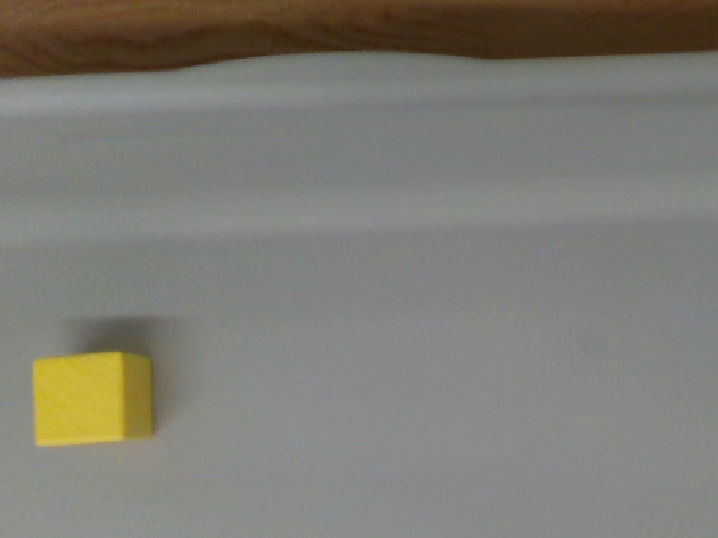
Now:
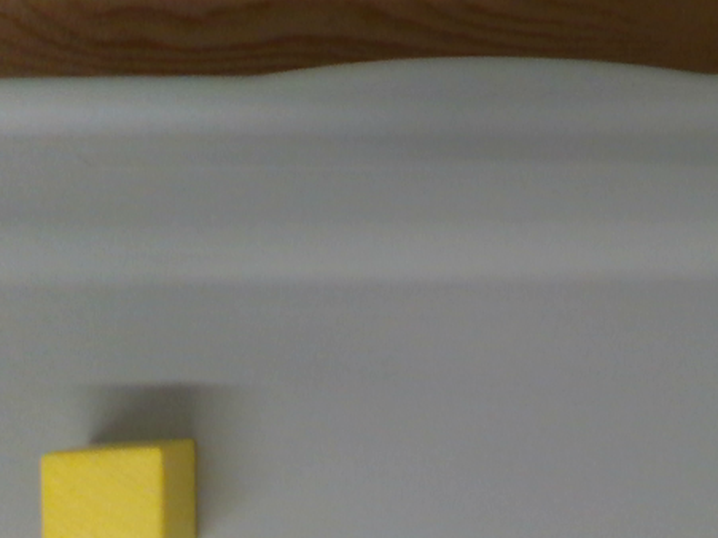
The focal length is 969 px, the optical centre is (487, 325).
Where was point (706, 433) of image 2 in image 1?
[542, 342]
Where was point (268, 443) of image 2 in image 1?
[207, 360]
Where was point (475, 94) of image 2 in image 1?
[325, 77]
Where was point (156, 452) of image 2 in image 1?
[118, 356]
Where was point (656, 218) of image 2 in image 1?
[495, 178]
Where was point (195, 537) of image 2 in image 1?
[152, 429]
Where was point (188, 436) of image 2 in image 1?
[146, 355]
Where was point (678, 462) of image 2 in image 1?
[522, 365]
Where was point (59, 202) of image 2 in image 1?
[45, 179]
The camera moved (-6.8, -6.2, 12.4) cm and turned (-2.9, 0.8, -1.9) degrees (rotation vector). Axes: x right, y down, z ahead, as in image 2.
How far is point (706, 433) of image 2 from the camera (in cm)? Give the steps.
Same point in image 1: (542, 342)
Lens distortion: small
Without the rotation = (542, 342) rotated by (2.9, -0.8, 1.9) degrees = (529, 295)
Shift in x = 529 - 706 = -177 px
Pixels from centre = 529 - 487 = 42 px
Depth = (focal length * move right - pixels from centre * move ahead) / shift = (969 * (-6.8) - 42 * 12.4) / (-177) = (-6589.2 - 520.8) / (-177) = -7110 / (-177) = 40.2 cm
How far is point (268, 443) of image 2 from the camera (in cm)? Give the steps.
Same point in image 1: (207, 360)
Lens distortion: small
Without the rotation = (207, 360) rotated by (2.9, -0.8, 1.9) degrees = (192, 301)
Shift in y = 301 - 443 = -142 px
Pixels from centre = 301 - 325 = -24 px
Depth = (focal length * move down - pixels from centre * move ahead) / shift = (969 * (-6.2) - (-24) * 12.4) / (-142) = (-6007.8 - (-297.6)) / (-142) = -5710.2 / (-142) = 40.2 cm
